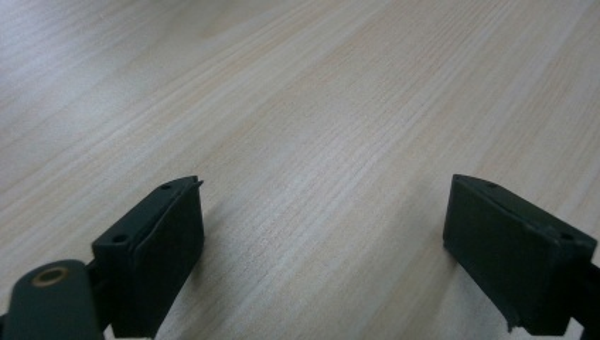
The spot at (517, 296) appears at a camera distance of 2.7 in.
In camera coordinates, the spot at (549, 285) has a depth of 2.4 in.
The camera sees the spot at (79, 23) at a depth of 6.1 in.
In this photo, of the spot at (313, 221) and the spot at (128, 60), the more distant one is the spot at (128, 60).
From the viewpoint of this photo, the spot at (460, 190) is 3.4 in away.
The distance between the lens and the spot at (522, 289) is 2.6 in.
